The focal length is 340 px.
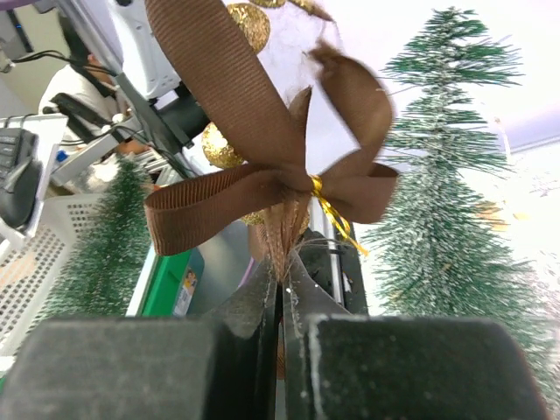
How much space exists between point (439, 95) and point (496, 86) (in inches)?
1.31

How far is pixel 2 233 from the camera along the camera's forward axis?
1.645 ft

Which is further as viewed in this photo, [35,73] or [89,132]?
[35,73]

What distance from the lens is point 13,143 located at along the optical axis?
1.751ft

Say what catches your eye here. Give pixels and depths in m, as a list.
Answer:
- white perforated crate (40, 262): 0.631 m

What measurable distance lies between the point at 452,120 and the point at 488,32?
1.99 inches

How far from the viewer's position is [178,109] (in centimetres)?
46.5

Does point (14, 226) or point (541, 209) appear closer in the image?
point (14, 226)

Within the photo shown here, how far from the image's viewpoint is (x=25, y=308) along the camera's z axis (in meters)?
0.584

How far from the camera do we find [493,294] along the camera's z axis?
24.0 centimetres

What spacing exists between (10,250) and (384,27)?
0.750m

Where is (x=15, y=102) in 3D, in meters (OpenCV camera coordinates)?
(-1.830, -0.757, 2.312)

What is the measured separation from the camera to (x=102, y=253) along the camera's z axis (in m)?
0.568

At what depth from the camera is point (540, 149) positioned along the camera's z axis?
25.39 inches

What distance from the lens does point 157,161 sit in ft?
4.145

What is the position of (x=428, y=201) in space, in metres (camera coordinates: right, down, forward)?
(0.095, -0.008, 0.225)

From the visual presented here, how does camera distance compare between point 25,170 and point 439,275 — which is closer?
point 439,275

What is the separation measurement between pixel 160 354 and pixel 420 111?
0.220 metres
